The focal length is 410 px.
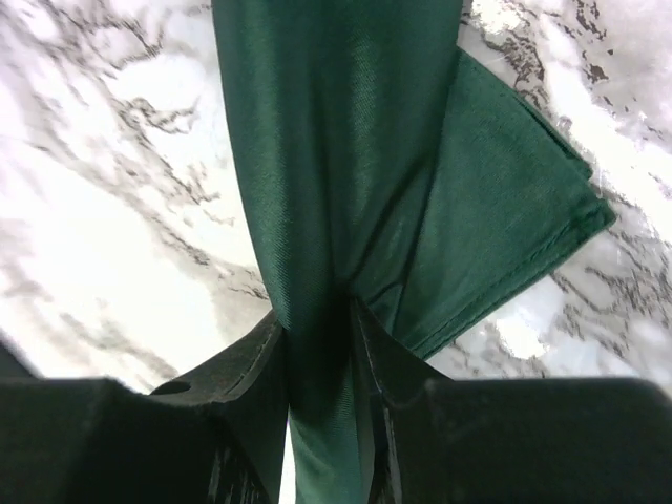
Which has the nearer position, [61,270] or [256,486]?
[256,486]

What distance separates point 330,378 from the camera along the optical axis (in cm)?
13.6

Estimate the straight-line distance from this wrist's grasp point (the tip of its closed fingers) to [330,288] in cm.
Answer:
2.4

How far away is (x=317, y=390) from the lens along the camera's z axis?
134 mm

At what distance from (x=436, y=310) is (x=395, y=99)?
0.231ft

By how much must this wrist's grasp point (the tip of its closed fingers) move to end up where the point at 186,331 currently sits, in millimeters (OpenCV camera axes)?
(-65, 16, 43)

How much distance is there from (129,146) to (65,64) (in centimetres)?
3.9

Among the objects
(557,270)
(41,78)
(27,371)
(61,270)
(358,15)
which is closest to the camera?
(358,15)

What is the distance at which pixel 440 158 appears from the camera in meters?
0.12

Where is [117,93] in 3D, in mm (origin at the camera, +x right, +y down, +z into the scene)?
(-85, -62, 157)

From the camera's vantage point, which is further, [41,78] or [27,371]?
[27,371]

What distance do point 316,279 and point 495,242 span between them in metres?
0.06

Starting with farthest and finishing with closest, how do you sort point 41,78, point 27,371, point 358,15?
point 27,371 > point 41,78 > point 358,15

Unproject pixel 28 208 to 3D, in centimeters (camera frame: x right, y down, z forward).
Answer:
(-14.9, -2.2, 19.6)

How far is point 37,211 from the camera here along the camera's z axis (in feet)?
0.64

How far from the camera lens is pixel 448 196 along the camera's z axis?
0.13 m

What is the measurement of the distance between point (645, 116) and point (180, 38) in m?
0.14

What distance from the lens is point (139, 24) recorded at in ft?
0.47

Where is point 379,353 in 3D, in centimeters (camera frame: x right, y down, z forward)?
(0.9, 2.2, 9.3)

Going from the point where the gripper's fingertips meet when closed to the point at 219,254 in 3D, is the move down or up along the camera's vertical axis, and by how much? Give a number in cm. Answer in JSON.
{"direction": "up", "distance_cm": 1.9}

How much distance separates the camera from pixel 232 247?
0.545ft

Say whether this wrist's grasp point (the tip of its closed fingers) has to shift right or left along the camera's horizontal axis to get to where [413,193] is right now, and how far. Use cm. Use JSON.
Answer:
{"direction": "right", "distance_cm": 2.9}

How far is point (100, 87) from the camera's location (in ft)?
0.52

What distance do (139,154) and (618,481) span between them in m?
0.18

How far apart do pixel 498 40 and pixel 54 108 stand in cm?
17.1

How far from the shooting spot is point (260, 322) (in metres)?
0.12
